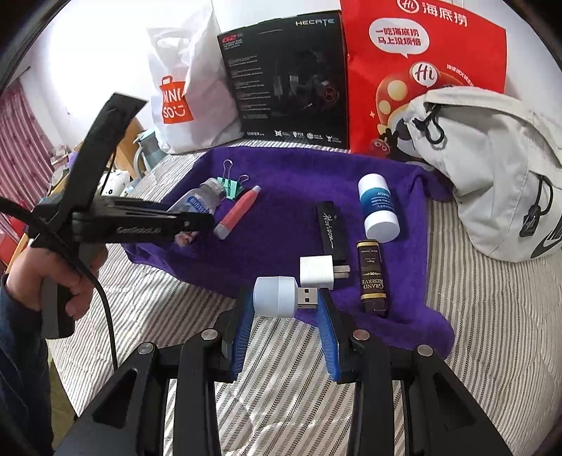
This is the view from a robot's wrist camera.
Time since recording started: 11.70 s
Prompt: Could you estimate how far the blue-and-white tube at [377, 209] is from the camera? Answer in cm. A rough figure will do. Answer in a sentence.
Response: That's 20 cm.

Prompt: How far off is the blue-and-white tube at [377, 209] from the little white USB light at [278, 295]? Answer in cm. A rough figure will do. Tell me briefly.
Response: Roughly 14 cm in a straight line.

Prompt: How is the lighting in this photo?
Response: Bright and clear

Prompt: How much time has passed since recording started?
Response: 11.70 s have passed since recording started.

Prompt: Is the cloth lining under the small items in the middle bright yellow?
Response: No, the material under those items is purple.

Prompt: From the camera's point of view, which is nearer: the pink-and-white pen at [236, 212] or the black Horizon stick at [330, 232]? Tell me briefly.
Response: The black Horizon stick, by the look of it.

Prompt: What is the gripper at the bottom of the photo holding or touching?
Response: It has a small white, rounded object between its fingertips.

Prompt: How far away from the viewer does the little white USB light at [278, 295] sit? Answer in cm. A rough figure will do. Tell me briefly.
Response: Roughly 11 cm.

